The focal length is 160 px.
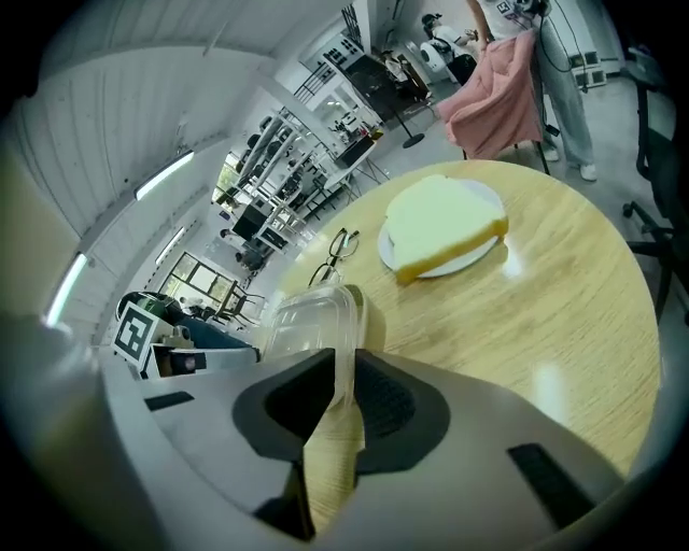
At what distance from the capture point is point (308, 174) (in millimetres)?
2707

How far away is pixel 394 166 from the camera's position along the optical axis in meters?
2.13

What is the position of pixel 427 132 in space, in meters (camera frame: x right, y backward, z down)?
(1.346, -2.020, -2.242)

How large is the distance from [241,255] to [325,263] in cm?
543.9

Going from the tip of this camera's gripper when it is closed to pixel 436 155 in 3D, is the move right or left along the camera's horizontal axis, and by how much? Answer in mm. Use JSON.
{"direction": "right", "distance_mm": 1095}

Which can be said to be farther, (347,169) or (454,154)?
(454,154)

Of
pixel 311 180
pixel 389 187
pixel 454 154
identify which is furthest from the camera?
pixel 311 180

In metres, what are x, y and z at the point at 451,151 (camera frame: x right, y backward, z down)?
(1.200, -1.404, -1.346)

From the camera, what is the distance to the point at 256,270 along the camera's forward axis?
17.064 ft

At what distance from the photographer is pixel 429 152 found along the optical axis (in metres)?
1.70

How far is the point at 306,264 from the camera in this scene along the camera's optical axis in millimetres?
396

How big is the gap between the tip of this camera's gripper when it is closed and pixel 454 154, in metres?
2.15

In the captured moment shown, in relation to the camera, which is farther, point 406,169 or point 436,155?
point 406,169

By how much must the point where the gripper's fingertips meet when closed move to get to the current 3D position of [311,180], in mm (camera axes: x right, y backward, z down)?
(-617, -2662, -1722)

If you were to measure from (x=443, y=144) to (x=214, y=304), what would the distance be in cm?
754.6

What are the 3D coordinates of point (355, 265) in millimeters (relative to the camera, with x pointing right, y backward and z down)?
(17, -258, -8)

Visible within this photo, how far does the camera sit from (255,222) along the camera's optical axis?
3040 millimetres

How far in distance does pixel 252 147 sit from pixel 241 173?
622 mm

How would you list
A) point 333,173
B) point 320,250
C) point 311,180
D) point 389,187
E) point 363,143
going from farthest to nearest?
point 311,180
point 333,173
point 363,143
point 320,250
point 389,187

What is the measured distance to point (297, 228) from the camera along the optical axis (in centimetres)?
396.7

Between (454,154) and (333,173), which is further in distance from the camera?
(454,154)

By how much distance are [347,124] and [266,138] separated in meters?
5.11

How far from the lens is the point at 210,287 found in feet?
16.44

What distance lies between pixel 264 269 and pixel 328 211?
273.1cm

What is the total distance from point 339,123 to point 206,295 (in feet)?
28.72

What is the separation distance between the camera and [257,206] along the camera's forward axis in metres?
2.90
